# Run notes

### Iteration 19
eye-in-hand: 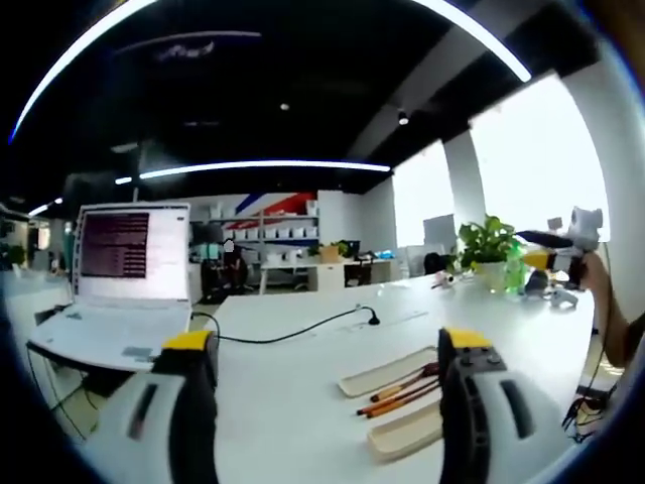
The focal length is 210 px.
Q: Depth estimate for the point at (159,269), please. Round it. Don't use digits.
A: thirty-four centimetres

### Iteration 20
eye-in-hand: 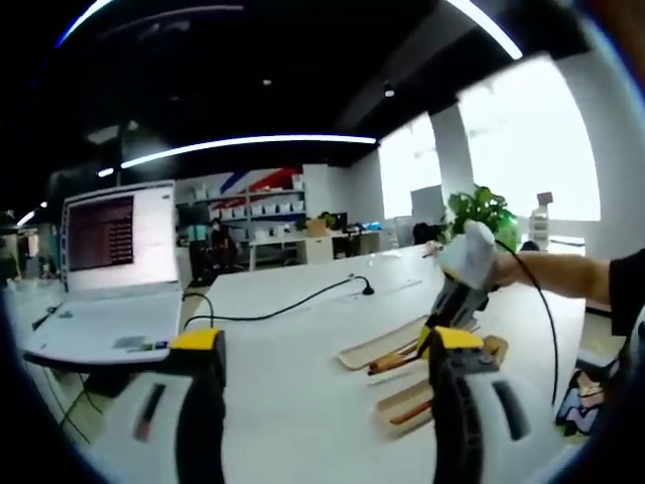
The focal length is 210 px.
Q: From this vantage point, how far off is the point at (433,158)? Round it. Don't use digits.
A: two hundred eighty-nine centimetres
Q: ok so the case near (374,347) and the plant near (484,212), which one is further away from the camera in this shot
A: the plant
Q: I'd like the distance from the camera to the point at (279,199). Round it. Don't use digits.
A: five hundred one centimetres
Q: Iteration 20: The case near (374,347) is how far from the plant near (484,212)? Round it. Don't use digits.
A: eighty-five centimetres
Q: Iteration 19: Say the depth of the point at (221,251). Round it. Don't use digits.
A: four hundred thirty-three centimetres

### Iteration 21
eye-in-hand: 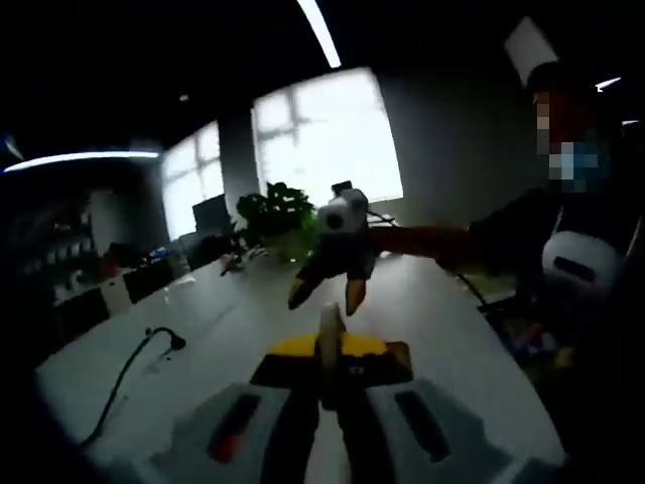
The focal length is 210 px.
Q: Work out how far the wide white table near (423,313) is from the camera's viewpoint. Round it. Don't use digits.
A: thirty-four centimetres
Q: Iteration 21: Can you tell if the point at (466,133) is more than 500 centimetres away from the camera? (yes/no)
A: no
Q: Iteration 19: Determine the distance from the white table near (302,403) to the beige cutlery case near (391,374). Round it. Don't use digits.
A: seventeen centimetres

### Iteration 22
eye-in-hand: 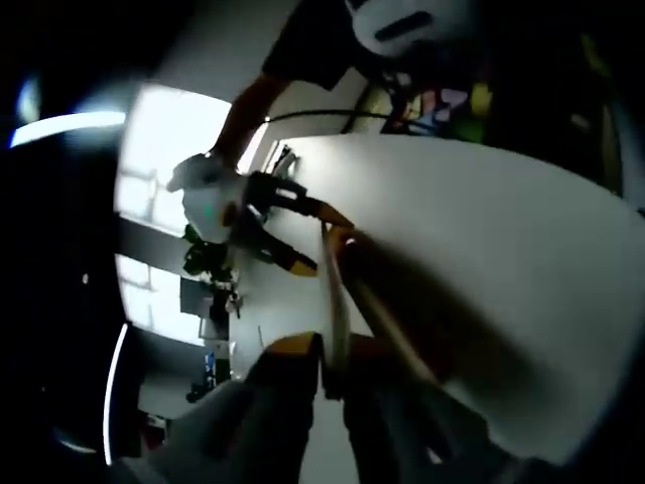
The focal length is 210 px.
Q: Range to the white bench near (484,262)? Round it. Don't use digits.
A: twelve centimetres
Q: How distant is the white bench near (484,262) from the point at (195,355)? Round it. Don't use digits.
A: four hundred eighty-one centimetres
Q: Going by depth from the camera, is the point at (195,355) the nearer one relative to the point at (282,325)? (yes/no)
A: no

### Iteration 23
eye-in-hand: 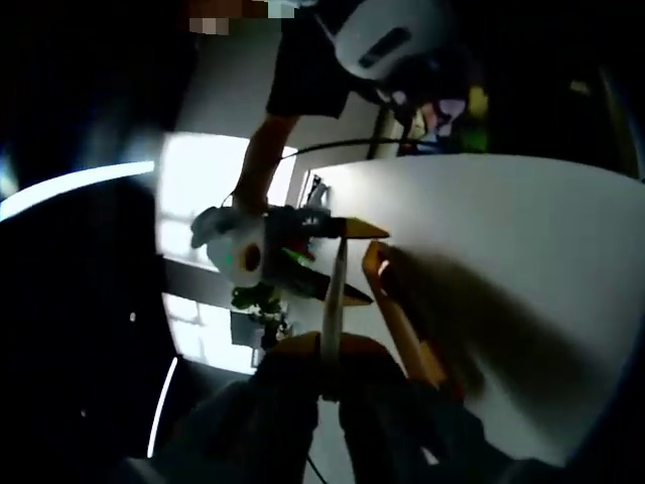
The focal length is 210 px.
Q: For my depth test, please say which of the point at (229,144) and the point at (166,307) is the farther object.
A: the point at (166,307)

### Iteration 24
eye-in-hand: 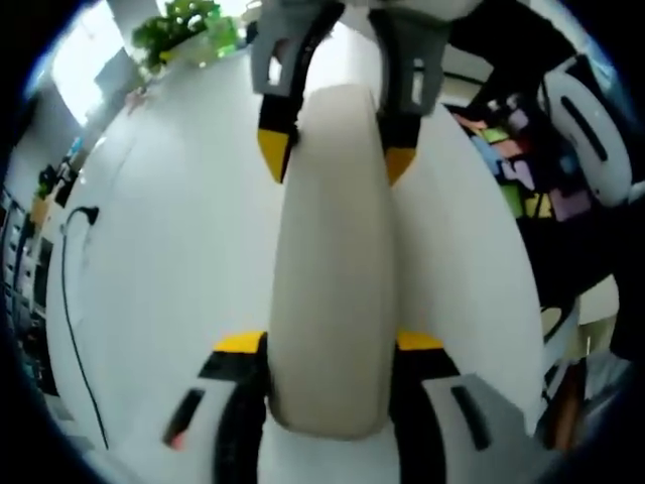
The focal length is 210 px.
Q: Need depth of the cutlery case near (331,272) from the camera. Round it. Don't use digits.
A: nine centimetres
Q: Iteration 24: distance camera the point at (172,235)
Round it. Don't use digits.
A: sixteen centimetres
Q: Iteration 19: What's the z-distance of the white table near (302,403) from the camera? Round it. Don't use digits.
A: twenty-six centimetres
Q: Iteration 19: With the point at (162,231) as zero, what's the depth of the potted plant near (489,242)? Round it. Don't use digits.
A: forty-two centimetres
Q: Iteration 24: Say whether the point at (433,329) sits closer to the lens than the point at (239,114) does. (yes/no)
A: yes
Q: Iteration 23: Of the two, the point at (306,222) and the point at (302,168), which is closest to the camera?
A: the point at (306,222)
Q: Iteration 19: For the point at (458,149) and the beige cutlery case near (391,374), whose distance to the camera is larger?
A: the point at (458,149)
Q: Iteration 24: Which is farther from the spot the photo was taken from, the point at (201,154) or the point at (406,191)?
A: the point at (201,154)
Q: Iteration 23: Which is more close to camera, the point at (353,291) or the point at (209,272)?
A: the point at (353,291)
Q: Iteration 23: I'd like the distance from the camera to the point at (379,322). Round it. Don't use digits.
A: twenty-seven centimetres
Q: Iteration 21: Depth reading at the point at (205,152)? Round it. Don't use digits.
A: two hundred seventy-four centimetres
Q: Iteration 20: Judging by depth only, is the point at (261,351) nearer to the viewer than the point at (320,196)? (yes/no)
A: yes
